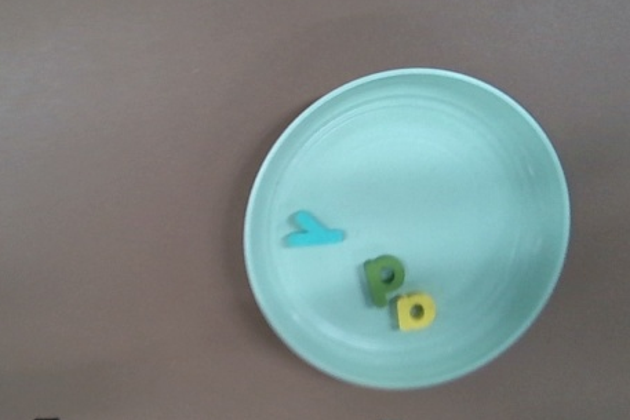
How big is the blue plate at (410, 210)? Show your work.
Real size: about 19.7 cm
Edges: (246, 228), (568, 228)
Size in the image = 568 - 246 = 322 px
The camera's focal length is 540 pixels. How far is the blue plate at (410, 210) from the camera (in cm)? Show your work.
Distance = focal length * real size / size in the image = 540 * 19.7 / 322 = 33.0 cm
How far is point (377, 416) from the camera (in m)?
0.379
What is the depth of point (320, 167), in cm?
33.4
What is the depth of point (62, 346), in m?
0.365
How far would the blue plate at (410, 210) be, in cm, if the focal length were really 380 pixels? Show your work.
Distance = focal length * real size / size in the image = 380 * 19.7 / 322 = 23.2 cm
